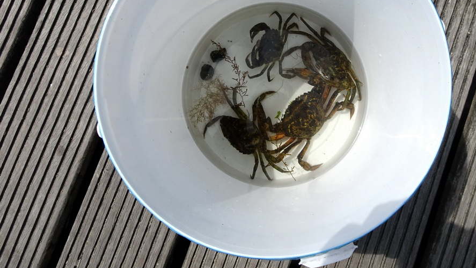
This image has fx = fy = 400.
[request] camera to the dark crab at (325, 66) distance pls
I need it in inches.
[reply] 17.2in
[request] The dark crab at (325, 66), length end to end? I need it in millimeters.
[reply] 105mm
